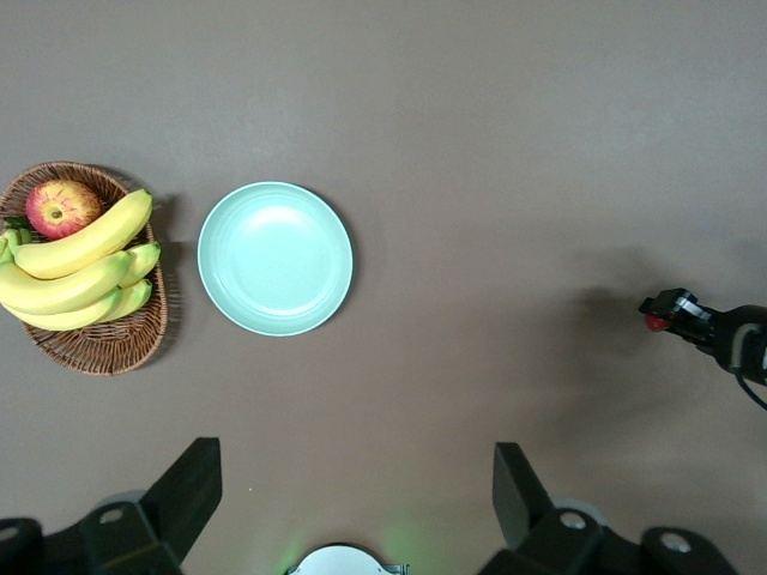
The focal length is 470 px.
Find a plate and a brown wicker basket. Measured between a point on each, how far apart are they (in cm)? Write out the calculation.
Plate: pixel (276, 258), depth ≈ 61.0 cm
Brown wicker basket: pixel (113, 347), depth ≈ 63.8 cm
Offset in the image plane ≈ 26.4 cm
Depth offset = 63.8 - 61.0 = 2.8 cm
Total distance = √(offset in the image plane² + depth offset²) = √(26.4² + 2.8²) = 26.5 cm
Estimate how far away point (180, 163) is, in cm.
58.8
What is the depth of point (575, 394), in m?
0.646
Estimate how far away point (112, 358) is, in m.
0.632
